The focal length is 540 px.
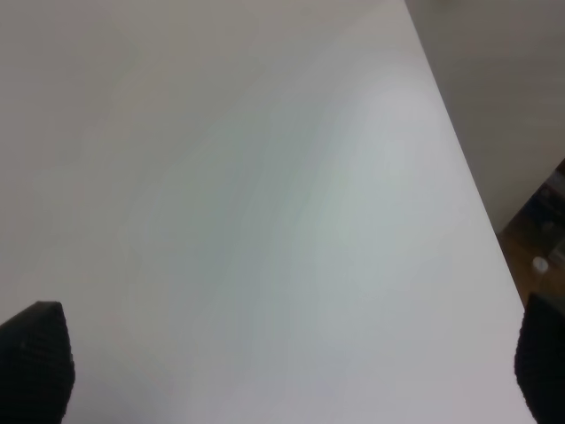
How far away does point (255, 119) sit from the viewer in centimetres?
41.6

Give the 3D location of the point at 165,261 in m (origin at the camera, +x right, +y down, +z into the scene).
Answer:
(-0.072, 0.030, 0.332)

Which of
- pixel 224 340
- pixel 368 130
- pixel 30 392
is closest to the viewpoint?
pixel 30 392

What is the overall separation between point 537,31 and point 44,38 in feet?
1.897

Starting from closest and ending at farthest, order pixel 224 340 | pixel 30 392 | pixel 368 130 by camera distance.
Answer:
1. pixel 30 392
2. pixel 224 340
3. pixel 368 130

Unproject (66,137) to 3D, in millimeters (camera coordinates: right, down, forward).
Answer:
(-153, -53, 385)

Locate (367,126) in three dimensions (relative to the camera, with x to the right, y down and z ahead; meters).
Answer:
(0.067, -0.067, 0.424)

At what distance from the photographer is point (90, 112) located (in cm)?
40.3

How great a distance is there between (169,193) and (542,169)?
28.60 inches

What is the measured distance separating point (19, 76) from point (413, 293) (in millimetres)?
332

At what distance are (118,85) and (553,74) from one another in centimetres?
59.0

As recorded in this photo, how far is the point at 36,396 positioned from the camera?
4.11 inches

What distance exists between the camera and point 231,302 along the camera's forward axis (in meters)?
0.319

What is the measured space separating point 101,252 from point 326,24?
11.93 inches

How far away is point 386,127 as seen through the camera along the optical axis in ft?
1.395

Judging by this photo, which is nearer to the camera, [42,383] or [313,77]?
[42,383]

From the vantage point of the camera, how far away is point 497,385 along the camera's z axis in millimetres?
303

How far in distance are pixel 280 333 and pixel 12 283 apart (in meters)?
0.156

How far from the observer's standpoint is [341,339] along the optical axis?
0.311 meters

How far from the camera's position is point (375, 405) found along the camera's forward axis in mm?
289

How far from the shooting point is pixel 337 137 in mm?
414

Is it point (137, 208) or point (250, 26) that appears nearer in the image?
point (137, 208)
